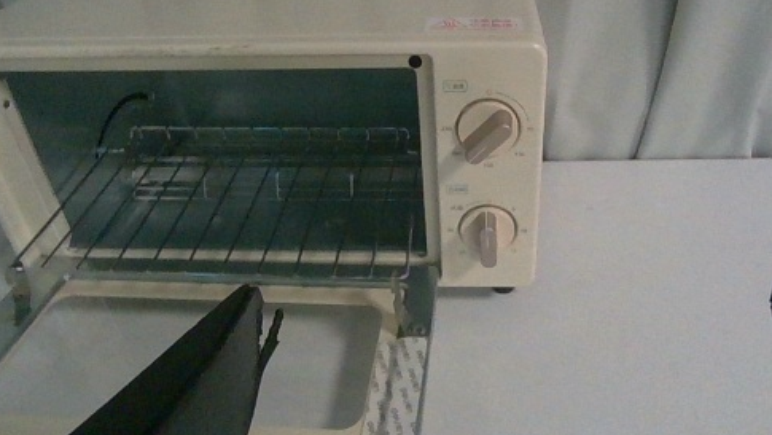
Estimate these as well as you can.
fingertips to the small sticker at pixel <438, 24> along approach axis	262 millimeters.
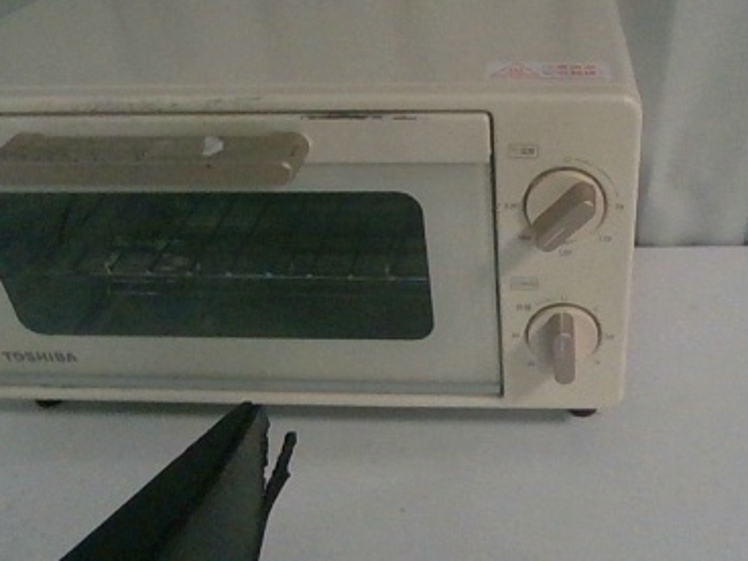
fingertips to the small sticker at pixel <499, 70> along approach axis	258 millimeters.
